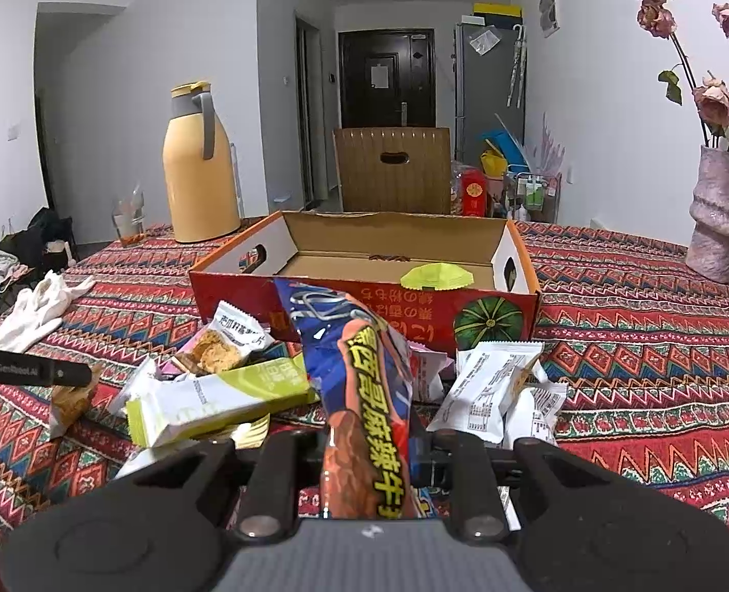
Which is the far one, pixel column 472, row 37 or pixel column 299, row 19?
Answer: pixel column 299, row 19
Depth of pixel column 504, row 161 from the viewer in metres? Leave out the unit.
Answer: 2.46
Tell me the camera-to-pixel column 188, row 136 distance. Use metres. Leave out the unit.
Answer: 0.60
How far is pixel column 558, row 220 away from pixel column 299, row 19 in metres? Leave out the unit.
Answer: 3.09
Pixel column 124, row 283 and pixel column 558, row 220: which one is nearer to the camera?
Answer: pixel column 124, row 283
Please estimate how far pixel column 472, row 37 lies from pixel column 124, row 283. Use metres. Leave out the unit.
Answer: 3.04
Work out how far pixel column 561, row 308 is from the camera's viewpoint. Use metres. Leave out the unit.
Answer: 0.40
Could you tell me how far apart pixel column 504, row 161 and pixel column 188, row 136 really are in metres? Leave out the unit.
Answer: 2.37
